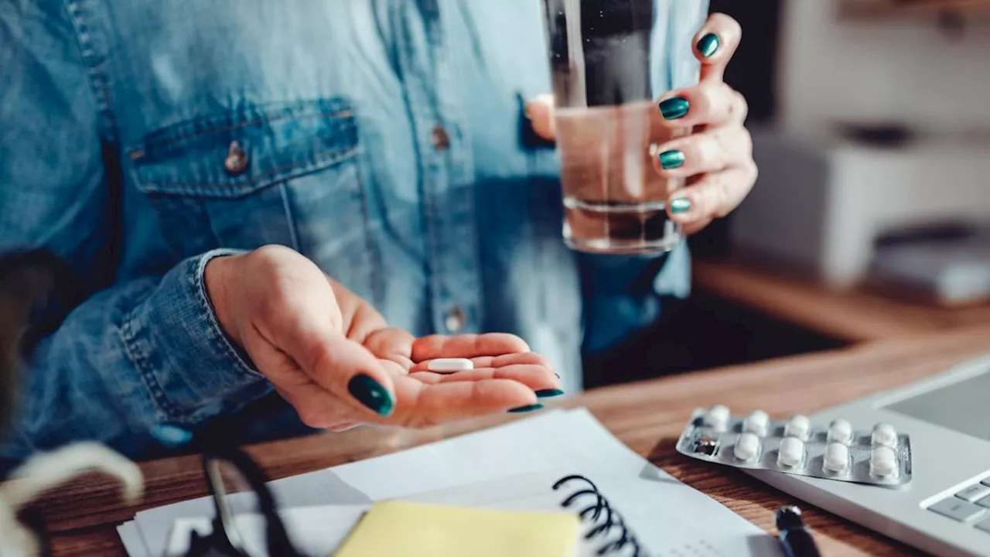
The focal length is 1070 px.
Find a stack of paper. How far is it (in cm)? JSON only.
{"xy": [485, 483], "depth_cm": 42.5}
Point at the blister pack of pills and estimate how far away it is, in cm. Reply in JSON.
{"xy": [798, 446], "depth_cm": 42.3}
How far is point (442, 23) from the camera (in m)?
0.523
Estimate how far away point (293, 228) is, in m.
0.499
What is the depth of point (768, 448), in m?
0.434
